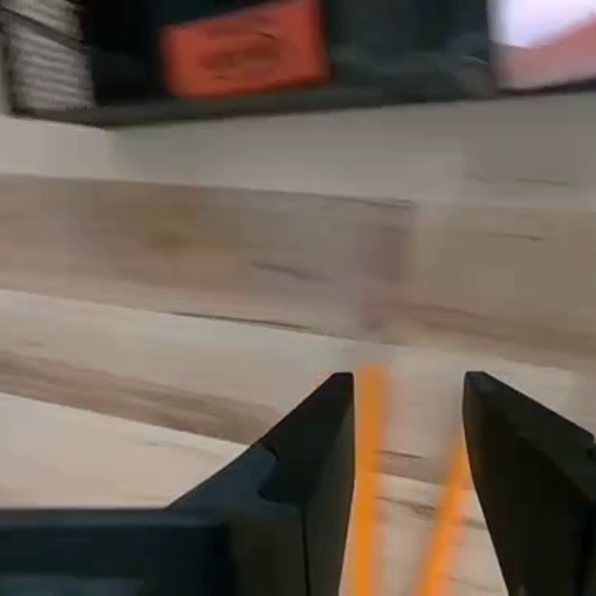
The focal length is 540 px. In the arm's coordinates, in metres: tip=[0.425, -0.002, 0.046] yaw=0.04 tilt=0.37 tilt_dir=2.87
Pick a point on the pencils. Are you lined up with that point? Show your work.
Pencils: at (371, 447)
Where the gripper would land: (464, 322)
Offset right in the picture ≈ -0.028 m
Offset up in the picture ≈ -0.044 m
Picture right, in the arm's axes = (cos(yaw), sin(yaw)) = (cos(0.04), sin(0.04)) = (0.999, 0.040)
Picture up, in the arm's axes = (-sin(yaw), cos(yaw)) = (-0.040, 0.999)
Move = offset right * picture right + offset up * picture up = -0.028 * (0.999, 0.040) + (-0.044) * (-0.040, 0.999) = (-0.026, -0.045) m
New position = tip + move = (0.425, -0.002) + (-0.026, -0.045) = (0.399, -0.047) m
Length of the move = sqrt((-0.026)^2 + (-0.045)^2) = 0.052 m
Lined up (within 0.02 m)? 0.052 >= 0.02, so no
